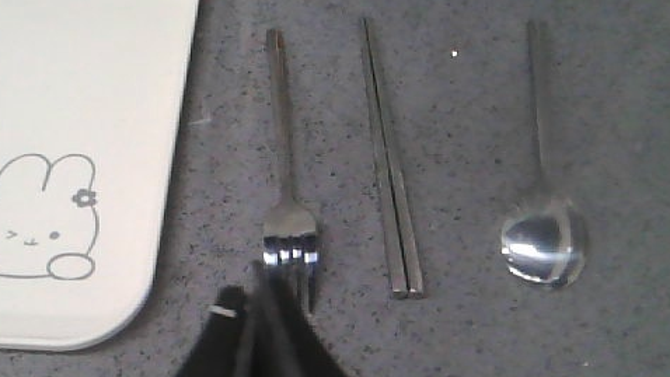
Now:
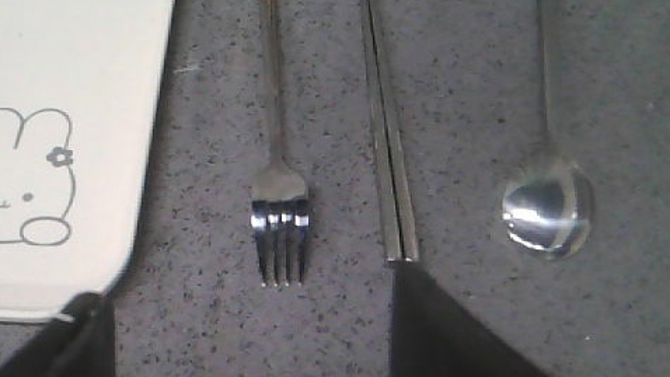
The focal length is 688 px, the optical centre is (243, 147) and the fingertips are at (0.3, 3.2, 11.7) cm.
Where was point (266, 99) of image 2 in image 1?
[276, 143]
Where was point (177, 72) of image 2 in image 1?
[192, 119]
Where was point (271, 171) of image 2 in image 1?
[281, 210]
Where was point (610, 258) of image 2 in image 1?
[605, 289]
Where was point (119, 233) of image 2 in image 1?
[141, 267]
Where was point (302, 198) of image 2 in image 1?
[311, 234]
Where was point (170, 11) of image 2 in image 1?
[186, 65]
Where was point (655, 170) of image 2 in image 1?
[646, 206]
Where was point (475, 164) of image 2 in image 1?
[474, 202]
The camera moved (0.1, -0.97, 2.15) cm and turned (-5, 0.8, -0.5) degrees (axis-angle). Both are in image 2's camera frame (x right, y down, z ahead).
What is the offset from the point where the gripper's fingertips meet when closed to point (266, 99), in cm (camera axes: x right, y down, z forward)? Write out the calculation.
Same point in image 1: (276, 143)
Lens distortion: small
With the camera's turn undone = (276, 143) rotated by (5, -0.8, 0.5) degrees = (267, 83)
Shift in y = 83 - 99 = -16 px
Pixels from centre = 83 - 147 = -64 px
Depth = (focal length * move down - pixels from centre * move ahead) / shift = (688 * (-0.97) - (-64) * 2.15) / (-16) = (-667.36 - (-137.6)) / (-16) = -529.76 / (-16) = 33.1 cm
Right of the camera = (x - centre x) * depth / focal length = (266 - 243) * 33.1 / 688 = 1.1 cm
Down from the camera = (y - centre y) * depth / focal length = (99 - 147) * 33.1 / 688 = -2.3 cm
Offset = (right, down, depth) - fingertips = (1.1, -2.3, 33.1) - (0.3, 3.2, 11.7) = (0.8, -5.5, 21.4) cm
Is that point where the fingertips would close? no
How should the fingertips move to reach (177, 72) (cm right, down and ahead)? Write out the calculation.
Same point in image 1: (192, 119)
Lens distortion: small
With the camera's turn undone = (192, 119) rotated by (5, -0.8, 0.5) degrees = (182, 58)
Shift in y = 58 - 72 = -14 px
Pixels from centre = 58 - 147 = -89 px
Depth = (focal length * move down - pixels from centre * move ahead) / shift = (688 * (-0.97) - (-89) * 2.15) / (-14) = (-667.36 - (-191.35)) / (-14) = -476.01 / (-14) = 34.0 cm
Right of the camera = (x - centre x) * depth / focal length = (177 - 243) * 34.0 / 688 = -3.3 cm
Down from the camera = (y - centre y) * depth / focal length = (72 - 147) * 34.0 / 688 = -3.7 cm
Offset = (right, down, depth) - fingertips = (-3.3, -3.7, 34.0) - (0.3, 3.2, 11.7) = (-3.6, -6.9, 22.3) cm
Is that point where the fingertips would close? no
